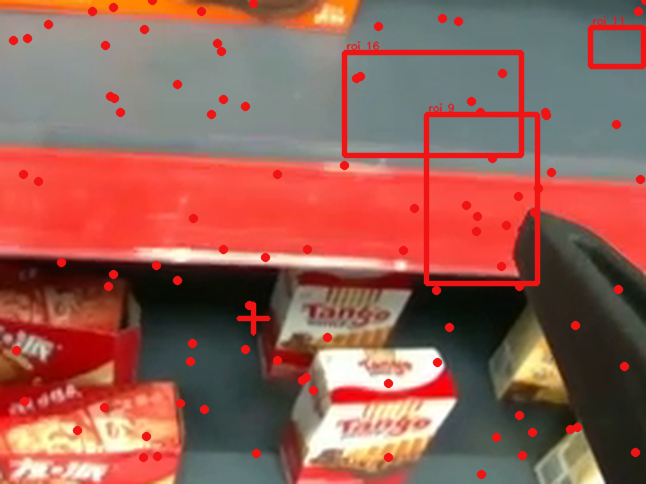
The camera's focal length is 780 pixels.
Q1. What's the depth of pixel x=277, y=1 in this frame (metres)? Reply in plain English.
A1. Pixel x=277, y=1 has a depth from the camera of 0.35 metres.

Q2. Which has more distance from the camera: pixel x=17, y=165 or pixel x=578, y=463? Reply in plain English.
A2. From the camera's viewpoint, the farther of pixel x=578, y=463 and pixel x=17, y=165 is pixel x=578, y=463.

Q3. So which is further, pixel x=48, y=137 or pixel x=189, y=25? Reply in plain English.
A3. When pixel x=48, y=137 and pixel x=189, y=25 are compared by camera distance, the farther is pixel x=189, y=25.

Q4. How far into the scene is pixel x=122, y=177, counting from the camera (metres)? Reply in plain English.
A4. The estimated depth of pixel x=122, y=177 from the camera is 0.29 metres.

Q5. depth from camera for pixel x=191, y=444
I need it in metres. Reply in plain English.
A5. From the viewpoint of this photo, pixel x=191, y=444 is 0.65 metres away.

